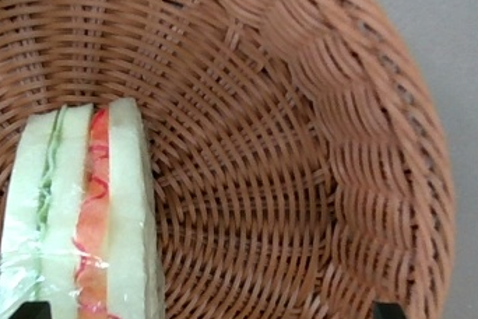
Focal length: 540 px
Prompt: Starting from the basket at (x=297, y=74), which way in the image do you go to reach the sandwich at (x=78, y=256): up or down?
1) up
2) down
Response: 2)

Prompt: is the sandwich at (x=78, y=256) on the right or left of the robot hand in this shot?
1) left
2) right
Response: 1)

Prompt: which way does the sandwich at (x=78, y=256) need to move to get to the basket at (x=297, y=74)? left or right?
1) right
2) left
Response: 1)

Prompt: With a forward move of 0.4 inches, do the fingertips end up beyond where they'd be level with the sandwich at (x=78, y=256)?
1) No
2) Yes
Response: 1)

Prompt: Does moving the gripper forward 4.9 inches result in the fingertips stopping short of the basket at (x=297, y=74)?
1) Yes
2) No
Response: 2)

